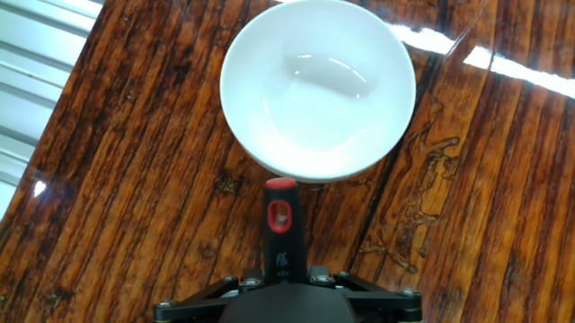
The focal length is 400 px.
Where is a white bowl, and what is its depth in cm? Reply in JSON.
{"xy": [318, 79], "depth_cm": 38.6}
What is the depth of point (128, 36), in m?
0.41
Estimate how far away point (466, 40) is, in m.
0.41
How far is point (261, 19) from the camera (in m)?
0.34
